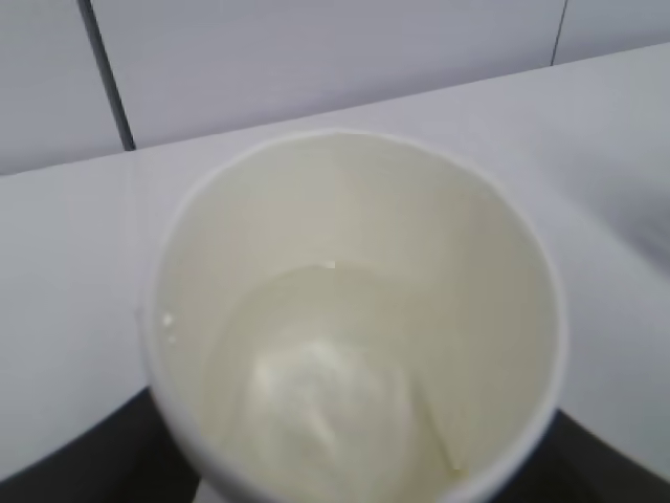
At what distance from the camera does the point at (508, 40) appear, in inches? 16.5 inches or so.
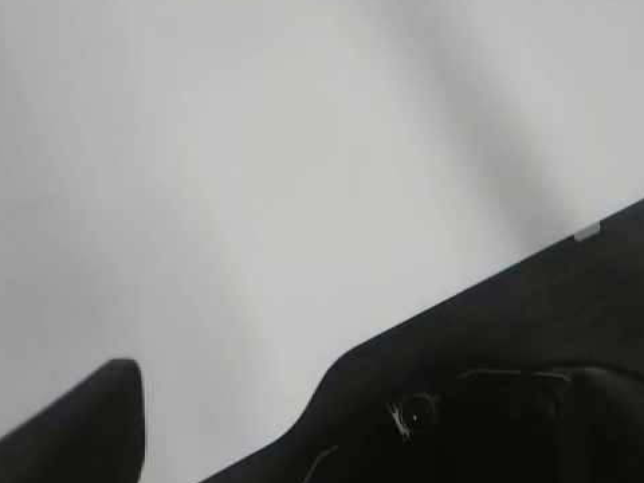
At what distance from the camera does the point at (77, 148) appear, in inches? 15.4 inches or so.
